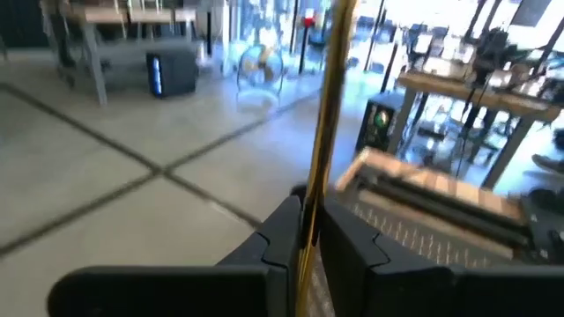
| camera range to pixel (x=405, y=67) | 174 cm |
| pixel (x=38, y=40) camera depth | 392 cm |
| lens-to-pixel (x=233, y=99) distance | 354 cm |
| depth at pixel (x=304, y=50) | 405 cm |
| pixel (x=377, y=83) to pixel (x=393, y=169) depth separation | 349 cm |
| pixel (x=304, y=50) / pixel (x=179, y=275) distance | 433 cm |
